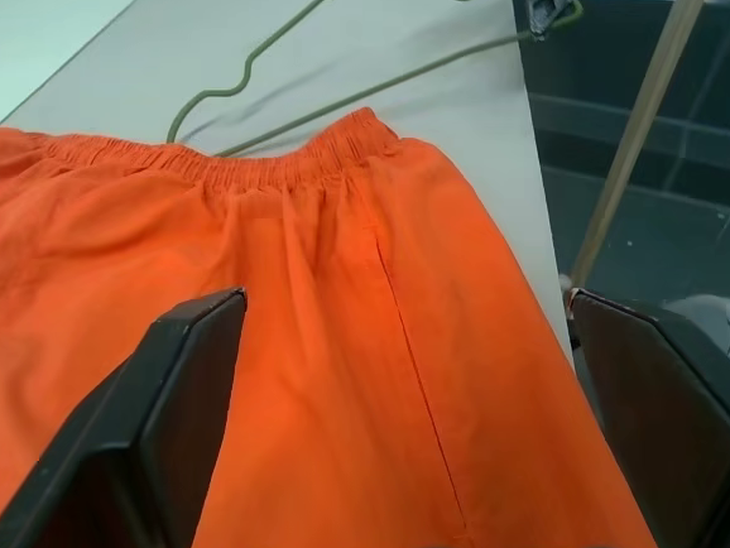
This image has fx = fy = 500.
The z-distance from the camera to the point at [75, 178] is 10.8 inches.
Seen from the camera, the point at [30, 315] lies at a depth of 9.0 inches.
With the point at [503, 546] set to zero depth, the point at [188, 184] sits at 4.6 inches.
